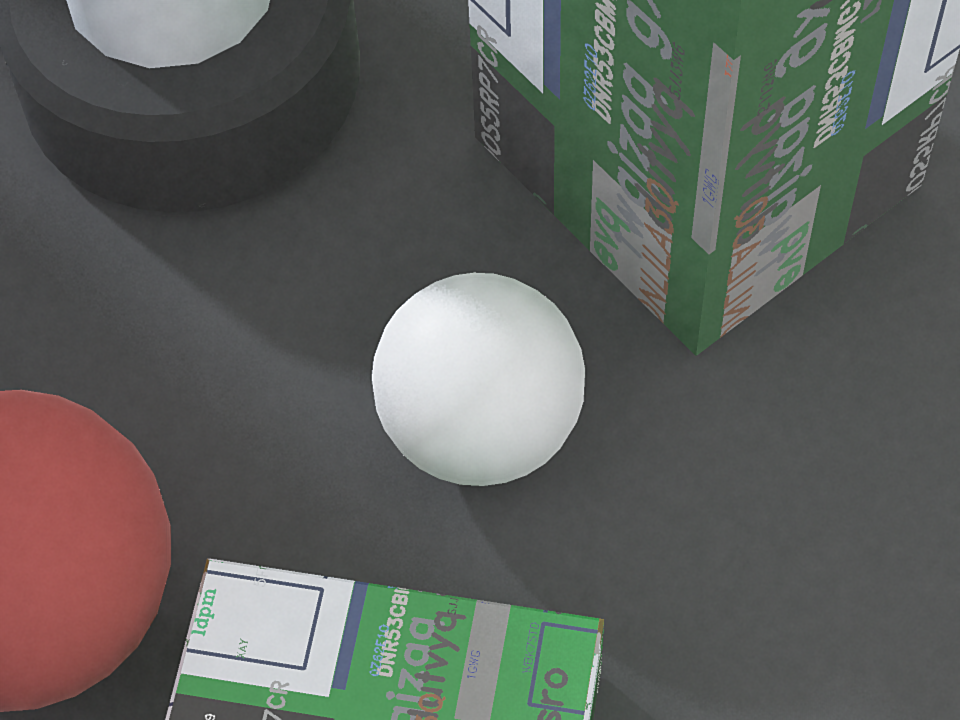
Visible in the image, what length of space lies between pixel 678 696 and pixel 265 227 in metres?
0.140

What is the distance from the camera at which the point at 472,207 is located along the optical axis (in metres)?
0.477

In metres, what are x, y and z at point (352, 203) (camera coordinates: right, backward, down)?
(-0.028, -0.478, -0.035)

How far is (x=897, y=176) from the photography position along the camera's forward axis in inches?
18.14

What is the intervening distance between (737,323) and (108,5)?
0.148m

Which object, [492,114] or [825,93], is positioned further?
[492,114]

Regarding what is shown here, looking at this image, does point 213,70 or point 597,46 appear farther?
point 213,70

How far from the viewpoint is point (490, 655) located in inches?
15.51

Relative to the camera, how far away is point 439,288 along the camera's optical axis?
1.386 ft

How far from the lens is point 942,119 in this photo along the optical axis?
48.5 cm

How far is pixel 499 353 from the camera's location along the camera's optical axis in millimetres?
410

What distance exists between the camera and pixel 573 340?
1.393 ft

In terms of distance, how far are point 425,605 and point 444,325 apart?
0.178ft

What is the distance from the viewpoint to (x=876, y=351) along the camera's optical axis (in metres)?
0.456

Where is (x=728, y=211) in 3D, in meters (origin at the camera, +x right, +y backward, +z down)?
(0.048, -0.411, -0.029)

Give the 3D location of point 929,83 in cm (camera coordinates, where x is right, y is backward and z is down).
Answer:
(9.1, -43.5, -5.6)

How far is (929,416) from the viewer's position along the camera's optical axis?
17.65 inches

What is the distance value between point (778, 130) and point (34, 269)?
171 mm

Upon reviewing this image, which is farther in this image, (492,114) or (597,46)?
(492,114)

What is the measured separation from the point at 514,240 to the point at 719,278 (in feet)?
0.188

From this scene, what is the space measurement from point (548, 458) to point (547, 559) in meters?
0.022
